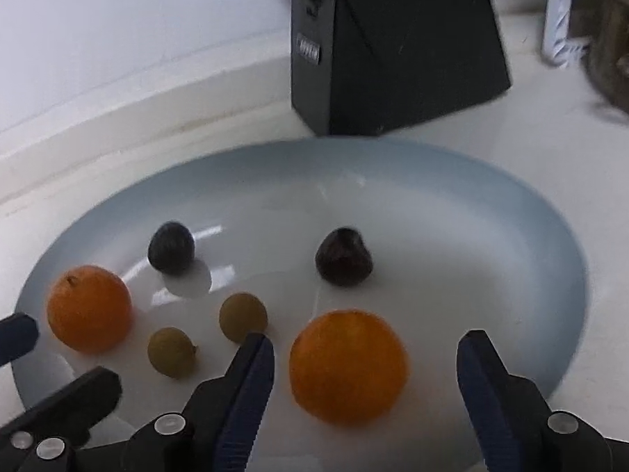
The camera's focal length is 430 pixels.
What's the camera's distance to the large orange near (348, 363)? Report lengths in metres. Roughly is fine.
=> about 0.15 m
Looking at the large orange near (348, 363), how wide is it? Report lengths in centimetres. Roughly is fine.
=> about 4 cm
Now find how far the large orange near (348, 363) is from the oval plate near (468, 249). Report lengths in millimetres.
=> about 103 mm
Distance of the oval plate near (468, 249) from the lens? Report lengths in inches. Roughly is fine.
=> about 9 in
